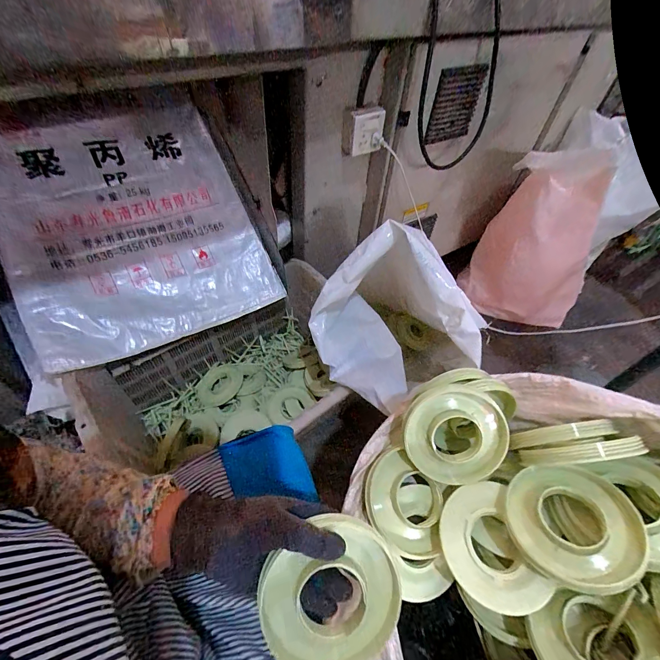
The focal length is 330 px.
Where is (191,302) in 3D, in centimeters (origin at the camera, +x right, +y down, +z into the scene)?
(-35.5, -7.1, 84.6)

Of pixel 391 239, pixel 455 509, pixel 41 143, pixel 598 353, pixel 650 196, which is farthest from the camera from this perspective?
pixel 598 353

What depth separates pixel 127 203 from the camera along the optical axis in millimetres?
834

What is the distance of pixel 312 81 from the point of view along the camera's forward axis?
60.6 cm

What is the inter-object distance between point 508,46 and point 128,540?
1.140m

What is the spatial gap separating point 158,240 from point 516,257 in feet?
3.466

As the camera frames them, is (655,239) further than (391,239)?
Yes

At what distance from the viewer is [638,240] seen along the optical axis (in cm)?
127.5

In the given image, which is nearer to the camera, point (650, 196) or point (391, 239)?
point (391, 239)

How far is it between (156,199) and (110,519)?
78.9cm

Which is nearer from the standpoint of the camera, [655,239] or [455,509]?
[455,509]

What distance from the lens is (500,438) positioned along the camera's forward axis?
0.428m

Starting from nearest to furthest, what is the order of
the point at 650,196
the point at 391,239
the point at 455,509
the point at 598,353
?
the point at 455,509 < the point at 391,239 < the point at 650,196 < the point at 598,353

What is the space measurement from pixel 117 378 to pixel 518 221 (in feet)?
3.907

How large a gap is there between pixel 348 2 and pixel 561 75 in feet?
2.728

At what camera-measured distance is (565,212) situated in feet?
2.836

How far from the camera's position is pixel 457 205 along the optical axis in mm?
1101

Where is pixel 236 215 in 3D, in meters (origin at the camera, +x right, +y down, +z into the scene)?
(-0.261, -0.319, 0.924)

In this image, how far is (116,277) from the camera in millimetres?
796

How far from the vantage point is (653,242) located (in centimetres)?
126.6

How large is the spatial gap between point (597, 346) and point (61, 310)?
5.319ft

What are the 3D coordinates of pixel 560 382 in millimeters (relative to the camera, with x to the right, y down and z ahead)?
(313, 72, 450)

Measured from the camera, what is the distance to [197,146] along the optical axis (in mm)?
828
